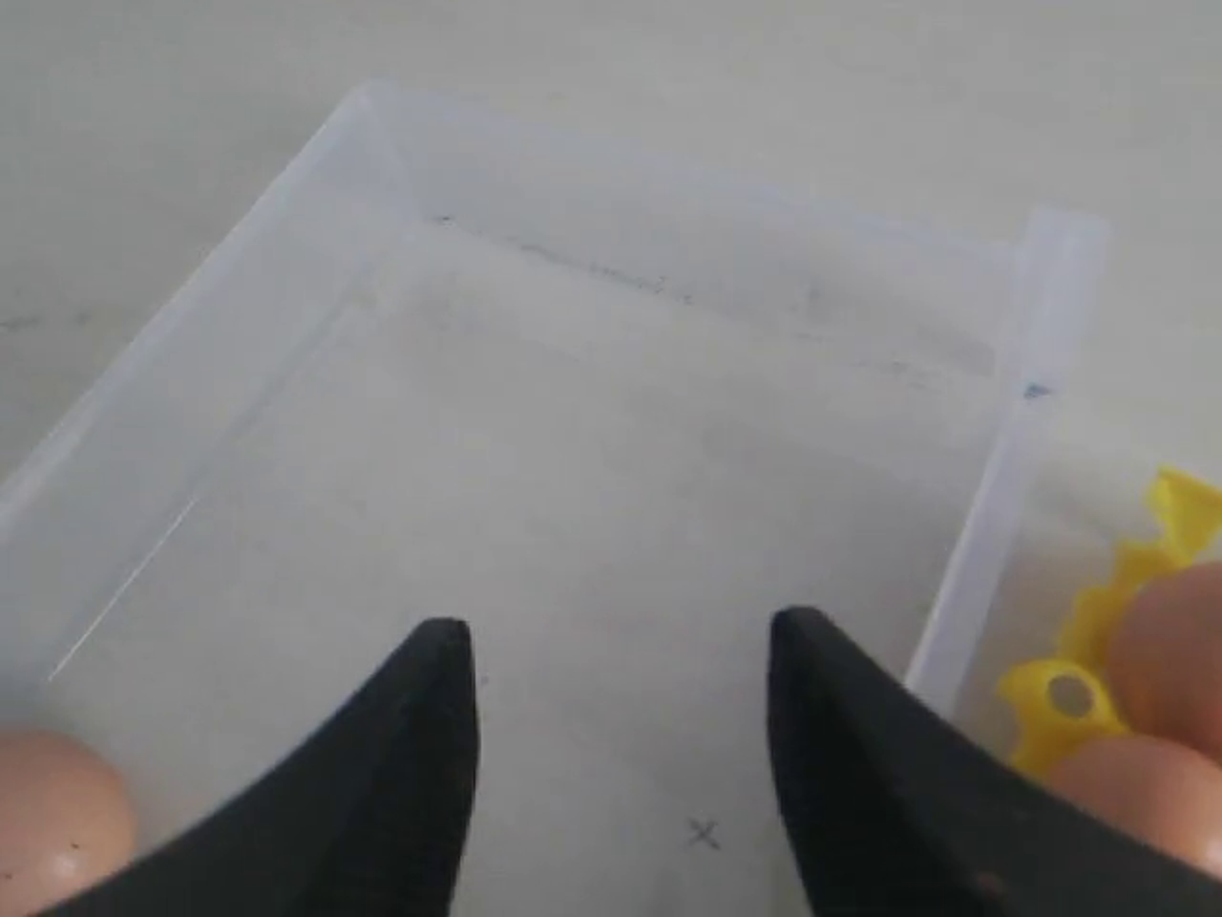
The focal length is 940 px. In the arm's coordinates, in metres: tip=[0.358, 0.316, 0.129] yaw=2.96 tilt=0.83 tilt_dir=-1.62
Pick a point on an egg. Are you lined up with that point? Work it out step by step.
Egg: at (65, 807)
Going straight down, the gripper lands at: (679, 800)
Error right in the picture ≈ -0.156 m
Error up in the picture ≈ -0.004 m
Picture right, in the arm's axes = (cos(yaw), sin(yaw)) = (cos(2.96), sin(2.96)) = (-0.984, 0.181)
Picture up, in the arm's axes = (-sin(yaw), cos(yaw)) = (-0.181, -0.984)
Move = error right * picture right + error up * picture up = -0.156 * (-0.984, 0.181) + (-0.004) * (-0.181, -0.984) = (0.154, -0.024) m
New position = tip + move = (0.358, 0.316) + (0.154, -0.024) = (0.512, 0.292) m
Length of the move = sqrt(0.154^2 + (-0.024)^2) = 0.156 m
Lined up (within 0.02 m)? 0.156 >= 0.02, so no
